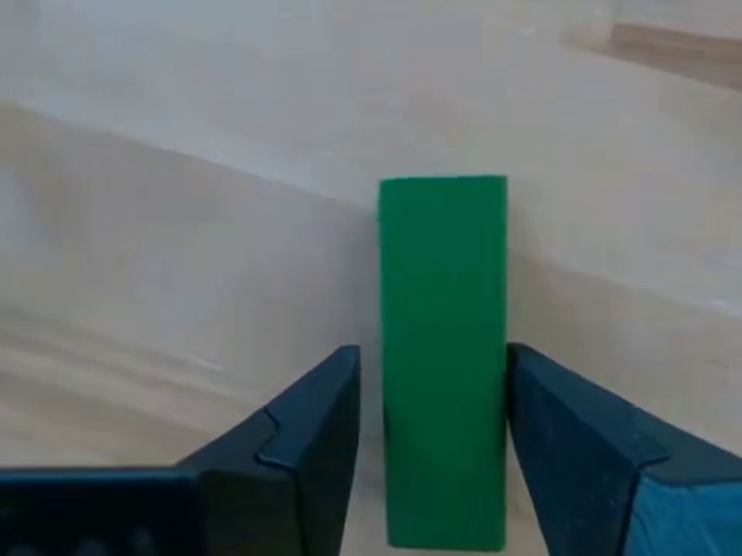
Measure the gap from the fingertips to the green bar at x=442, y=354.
16 mm.

